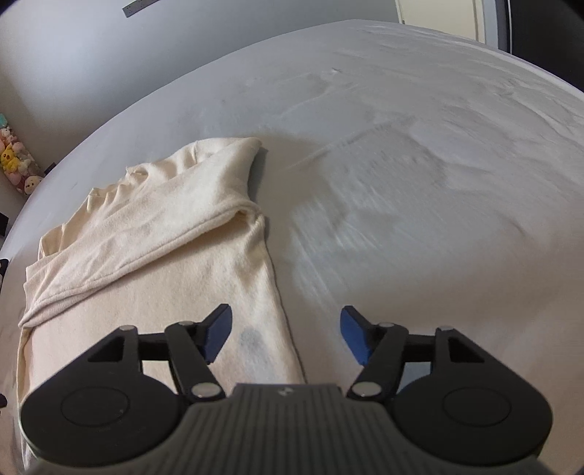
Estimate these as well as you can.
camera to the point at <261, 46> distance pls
Approx. 769 mm.
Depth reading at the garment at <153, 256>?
Approx. 239 mm.
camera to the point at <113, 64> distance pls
Approx. 1201 mm.
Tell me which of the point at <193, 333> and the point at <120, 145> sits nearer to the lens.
The point at <193, 333>.
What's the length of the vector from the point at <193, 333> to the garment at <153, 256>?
Approx. 176 mm.
